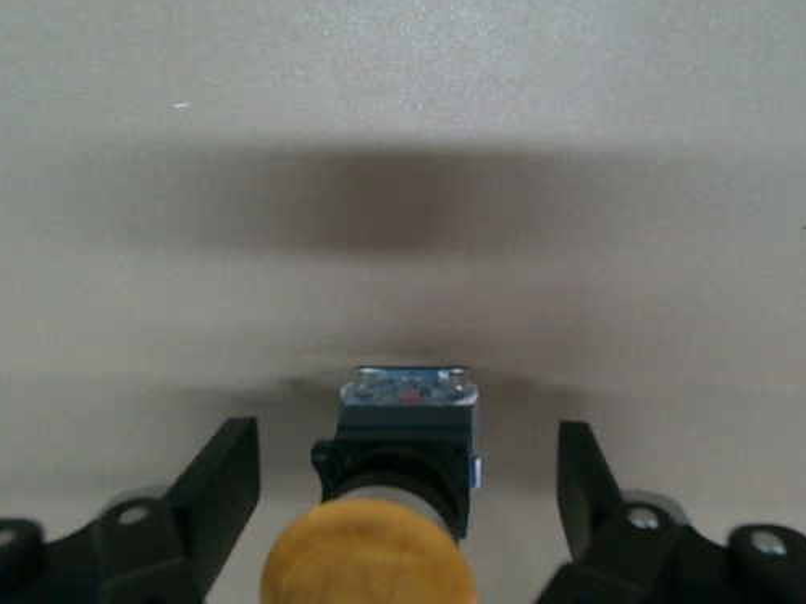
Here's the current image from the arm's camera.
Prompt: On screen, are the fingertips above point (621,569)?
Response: yes

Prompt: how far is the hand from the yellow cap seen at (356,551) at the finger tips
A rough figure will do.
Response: 0.06 m

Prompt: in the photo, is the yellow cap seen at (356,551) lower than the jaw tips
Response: yes

